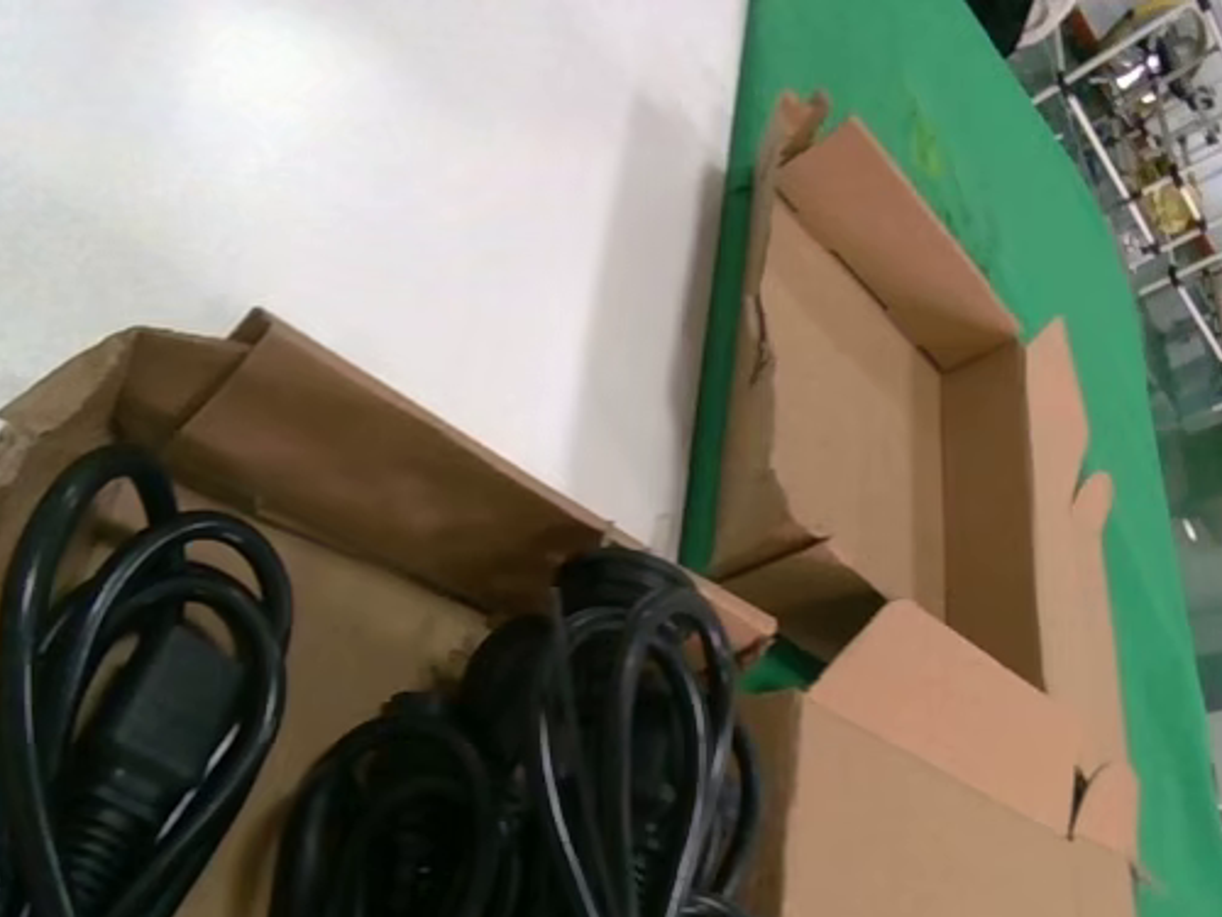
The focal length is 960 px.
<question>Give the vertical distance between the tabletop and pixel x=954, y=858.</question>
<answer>5.1 cm</answer>
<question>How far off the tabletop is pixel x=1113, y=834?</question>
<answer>5.9 cm</answer>
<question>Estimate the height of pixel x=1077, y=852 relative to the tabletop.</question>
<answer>5.5 cm</answer>
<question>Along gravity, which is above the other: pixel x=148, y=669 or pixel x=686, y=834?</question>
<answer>Pixel x=686, y=834</answer>
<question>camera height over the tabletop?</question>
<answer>23.2 cm</answer>
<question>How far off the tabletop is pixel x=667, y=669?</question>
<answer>8.1 cm</answer>
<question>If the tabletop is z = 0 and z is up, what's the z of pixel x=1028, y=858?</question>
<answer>5.3 cm</answer>
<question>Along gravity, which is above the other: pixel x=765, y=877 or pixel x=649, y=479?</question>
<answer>Pixel x=765, y=877</answer>
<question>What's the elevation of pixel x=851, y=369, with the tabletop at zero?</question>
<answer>0.0 cm</answer>
